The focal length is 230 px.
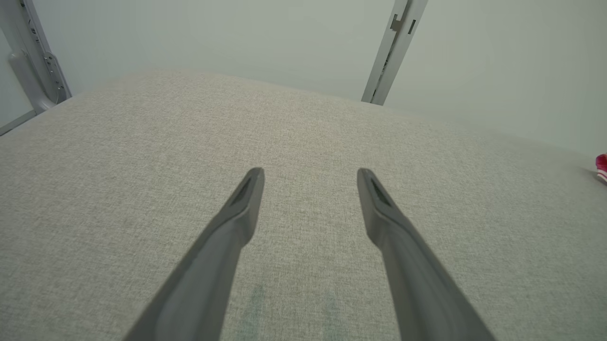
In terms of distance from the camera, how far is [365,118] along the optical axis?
366mm

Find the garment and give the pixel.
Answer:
(602, 166)

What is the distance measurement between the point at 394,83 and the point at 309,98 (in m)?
0.43

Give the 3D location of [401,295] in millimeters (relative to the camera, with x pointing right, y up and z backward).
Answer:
(26, -37, -62)

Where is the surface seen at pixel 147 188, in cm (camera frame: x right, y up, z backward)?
(-13.5, -2.4, -19.1)

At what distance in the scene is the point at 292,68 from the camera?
68.0cm

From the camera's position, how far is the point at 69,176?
18.8 centimetres

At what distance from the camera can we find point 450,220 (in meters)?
0.22

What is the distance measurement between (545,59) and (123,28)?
121.6 centimetres

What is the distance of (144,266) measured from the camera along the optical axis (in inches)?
5.83

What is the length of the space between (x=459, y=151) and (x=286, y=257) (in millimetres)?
300

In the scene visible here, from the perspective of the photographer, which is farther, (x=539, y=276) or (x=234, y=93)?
(x=234, y=93)

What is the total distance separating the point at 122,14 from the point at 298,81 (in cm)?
50.8

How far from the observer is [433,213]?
22.7cm

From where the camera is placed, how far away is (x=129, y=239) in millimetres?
159

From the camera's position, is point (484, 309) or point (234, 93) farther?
point (234, 93)

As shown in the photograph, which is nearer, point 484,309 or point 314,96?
point 484,309

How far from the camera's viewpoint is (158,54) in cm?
65.5
